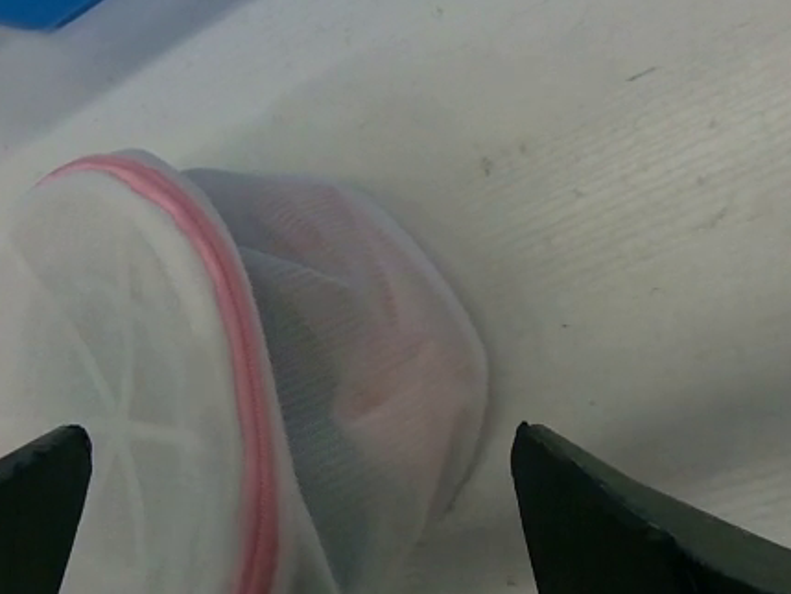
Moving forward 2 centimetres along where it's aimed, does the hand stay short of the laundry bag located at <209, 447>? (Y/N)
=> N.
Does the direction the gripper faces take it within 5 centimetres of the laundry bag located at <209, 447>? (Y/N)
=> Y.
